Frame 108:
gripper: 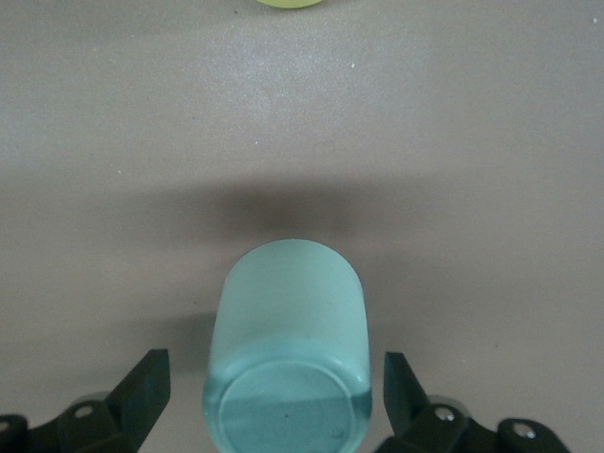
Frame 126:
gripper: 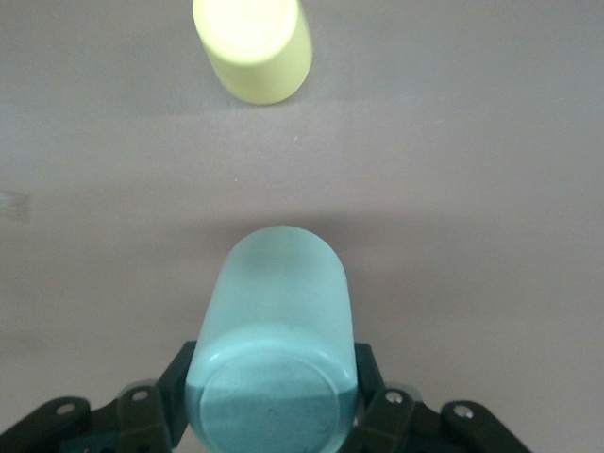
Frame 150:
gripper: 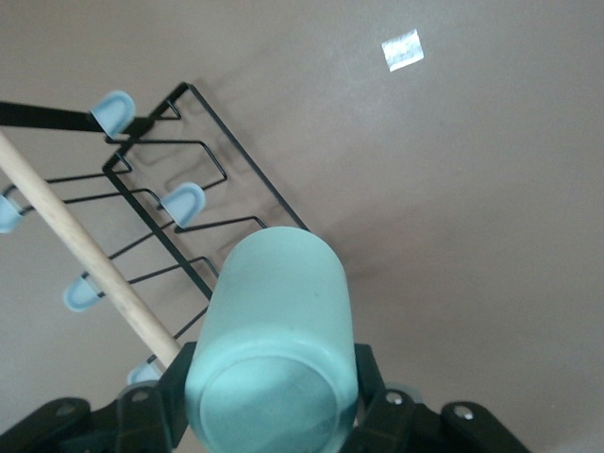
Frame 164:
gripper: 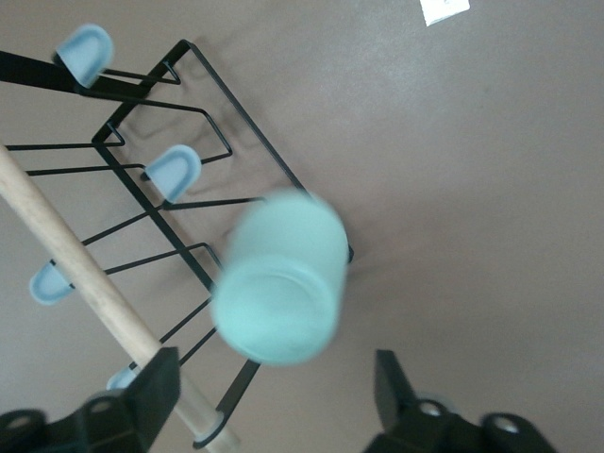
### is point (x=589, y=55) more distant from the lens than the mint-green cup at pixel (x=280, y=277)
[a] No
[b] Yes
[b] Yes

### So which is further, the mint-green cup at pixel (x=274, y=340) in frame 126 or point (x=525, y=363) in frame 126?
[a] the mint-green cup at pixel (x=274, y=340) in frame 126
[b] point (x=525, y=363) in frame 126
[b] point (x=525, y=363) in frame 126

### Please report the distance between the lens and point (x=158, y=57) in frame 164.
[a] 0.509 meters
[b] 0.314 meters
[b] 0.314 meters

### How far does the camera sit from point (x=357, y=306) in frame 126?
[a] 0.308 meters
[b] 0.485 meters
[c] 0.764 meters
[a] 0.308 meters

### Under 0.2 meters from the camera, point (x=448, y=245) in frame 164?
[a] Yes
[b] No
[b] No

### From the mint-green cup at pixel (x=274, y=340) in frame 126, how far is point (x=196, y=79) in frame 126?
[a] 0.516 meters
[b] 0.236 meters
[b] 0.236 meters

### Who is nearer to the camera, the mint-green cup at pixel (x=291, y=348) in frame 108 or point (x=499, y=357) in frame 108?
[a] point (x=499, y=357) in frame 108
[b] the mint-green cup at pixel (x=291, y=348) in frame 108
[b] the mint-green cup at pixel (x=291, y=348) in frame 108

